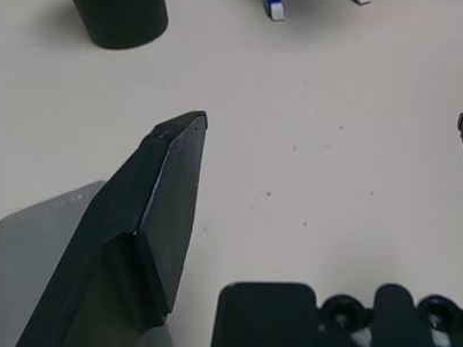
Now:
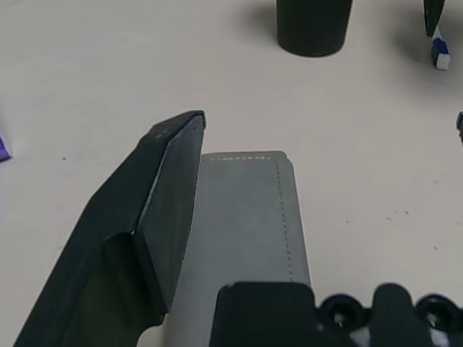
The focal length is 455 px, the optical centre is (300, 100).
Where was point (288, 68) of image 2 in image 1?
[111, 67]
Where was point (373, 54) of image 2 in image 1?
[206, 23]
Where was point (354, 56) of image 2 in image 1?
[184, 32]
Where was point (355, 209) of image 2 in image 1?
[215, 211]
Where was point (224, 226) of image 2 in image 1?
hidden
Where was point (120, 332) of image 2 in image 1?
on the gripper
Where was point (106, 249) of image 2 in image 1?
on the gripper
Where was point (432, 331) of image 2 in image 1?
on the gripper
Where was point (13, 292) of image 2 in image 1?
out of view
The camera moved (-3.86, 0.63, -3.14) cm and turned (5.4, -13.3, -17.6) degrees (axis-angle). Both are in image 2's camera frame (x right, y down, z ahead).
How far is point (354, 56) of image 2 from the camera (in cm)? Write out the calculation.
Match in image 1: (184, 32)
Lens distortion: small
With the camera's turn undone = (184, 32) rotated by (-5.4, 13.3, 17.6) degrees = (310, 61)
Shift in x = 310 − 354 = -44 px
Pixels from centre = 310 − 300 = 10 px
Depth = (focal length × move right − pixels from centre × move ahead) / shift = (455 × (-3.86) − 10 × (-3.14)) / (-44) = (-1756.3 − (-31.4)) / (-44) = -1724.9 / (-44) = 39.2 cm
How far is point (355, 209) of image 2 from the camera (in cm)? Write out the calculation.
Match in image 1: (215, 211)
Lens distortion: small
With the camera's turn undone = (215, 211) rotated by (-5.4, 13.3, 17.6) degrees = (283, 239)
Shift in x = 283 − 355 = -72 px
Pixels from centre = 283 − 300 = -17 px
Depth = (focal length × move right − pixels from centre × move ahead) / shift = (455 × (-3.86) − (-17) × (-3.14)) / (-72) = (-1756.3 − 53.38) / (-72) = -1809.68 / (-72) = 25.1 cm
